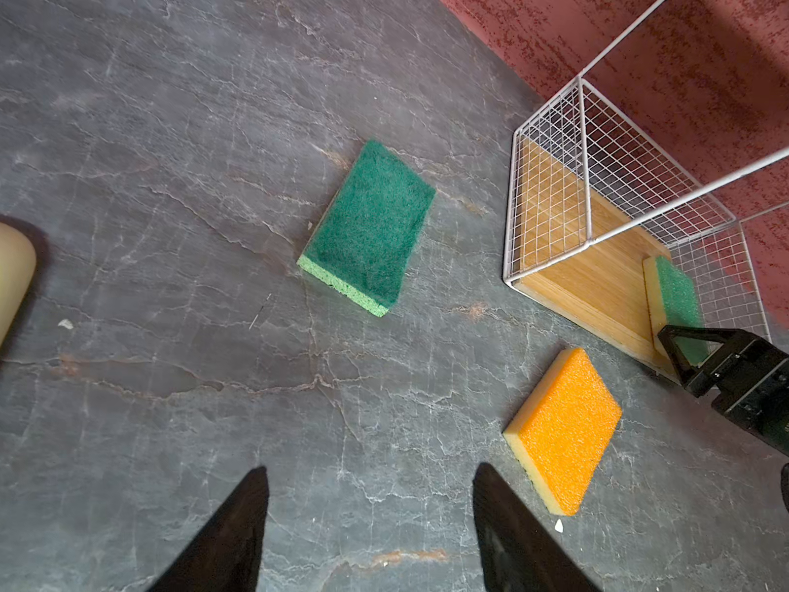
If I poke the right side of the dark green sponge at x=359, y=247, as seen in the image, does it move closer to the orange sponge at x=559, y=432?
no
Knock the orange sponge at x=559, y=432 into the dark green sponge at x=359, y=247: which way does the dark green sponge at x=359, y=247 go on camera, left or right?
left
